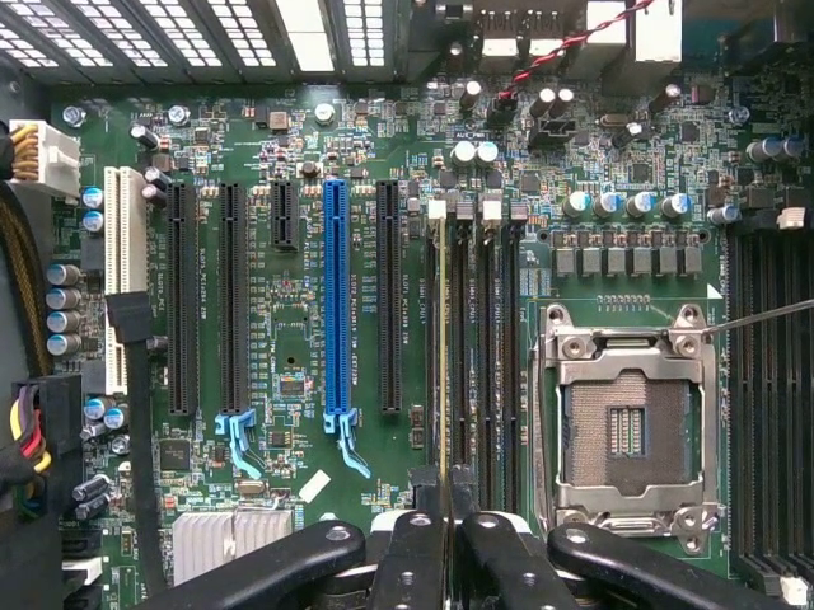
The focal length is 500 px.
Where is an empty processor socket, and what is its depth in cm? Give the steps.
Position in the image: (630, 426)
Edges: (553, 428), (716, 428)
Size in pixels = 716 − 553 = 163 px
True size ≈ 6.8 cm
Distance = focal length × true size / size in pixels = 500 × 6.8 / 163 = 20.9 cm
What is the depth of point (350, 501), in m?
0.203
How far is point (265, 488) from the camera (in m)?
0.202
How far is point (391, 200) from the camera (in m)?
0.198
